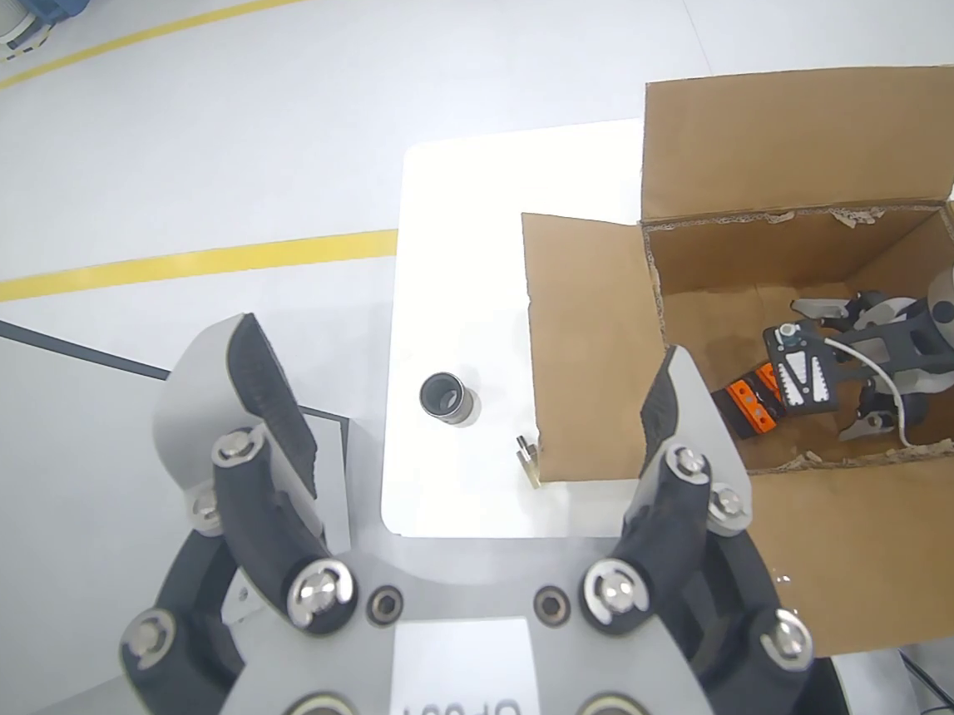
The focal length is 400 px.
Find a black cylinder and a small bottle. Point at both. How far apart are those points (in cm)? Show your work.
Black cylinder: pixel (447, 397), depth ≈ 44.6 cm
Small bottle: pixel (527, 470), depth ≈ 46.7 cm
Gap across the image ≈ 12.9 cm
Depth gap = 46.7 - 44.6 = 2.1 cm
Straight-line distance = √(gap across the image² + depth gap²) = √(12.9² + 2.1²) = 13.1 cm
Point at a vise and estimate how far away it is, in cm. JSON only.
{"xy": [752, 407], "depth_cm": 41.0}
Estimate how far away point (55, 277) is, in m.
1.430
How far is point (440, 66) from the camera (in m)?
1.582
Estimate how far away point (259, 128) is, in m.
1.576
